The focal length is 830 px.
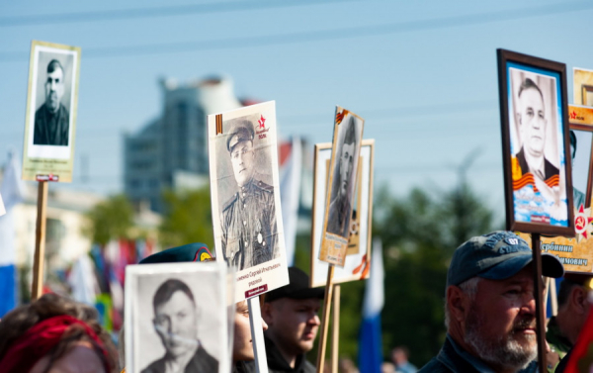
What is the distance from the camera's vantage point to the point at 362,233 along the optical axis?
184 inches

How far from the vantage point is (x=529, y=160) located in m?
2.63

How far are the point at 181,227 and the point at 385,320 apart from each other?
2948 centimetres

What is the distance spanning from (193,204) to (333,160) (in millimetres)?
64698

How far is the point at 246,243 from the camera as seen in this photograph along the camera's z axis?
2.97m

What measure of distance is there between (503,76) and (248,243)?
1055 mm

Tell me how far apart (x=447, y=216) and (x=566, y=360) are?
3495 centimetres

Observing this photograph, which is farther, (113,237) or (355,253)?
(113,237)

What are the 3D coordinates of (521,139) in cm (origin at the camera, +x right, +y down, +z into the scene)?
(70, -15, 260)

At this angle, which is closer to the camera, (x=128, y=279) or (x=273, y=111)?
(x=128, y=279)

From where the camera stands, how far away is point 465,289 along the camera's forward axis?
9.95ft

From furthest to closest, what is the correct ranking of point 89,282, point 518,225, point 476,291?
point 89,282, point 476,291, point 518,225

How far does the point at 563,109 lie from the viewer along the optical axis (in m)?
2.76

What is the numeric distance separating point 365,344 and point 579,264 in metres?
5.98

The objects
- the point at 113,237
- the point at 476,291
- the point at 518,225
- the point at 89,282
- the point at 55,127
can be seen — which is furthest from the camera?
the point at 113,237

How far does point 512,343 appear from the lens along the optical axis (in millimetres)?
2898

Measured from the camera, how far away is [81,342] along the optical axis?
1810 millimetres

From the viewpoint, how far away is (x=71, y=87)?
426cm

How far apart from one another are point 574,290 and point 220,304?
7.86 feet

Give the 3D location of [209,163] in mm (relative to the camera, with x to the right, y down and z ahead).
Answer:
(-303, -79, 2879)

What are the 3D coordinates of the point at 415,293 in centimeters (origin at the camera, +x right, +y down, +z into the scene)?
(561, 503, 3912)

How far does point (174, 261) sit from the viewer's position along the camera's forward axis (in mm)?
3146

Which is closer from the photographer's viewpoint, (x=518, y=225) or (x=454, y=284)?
(x=518, y=225)
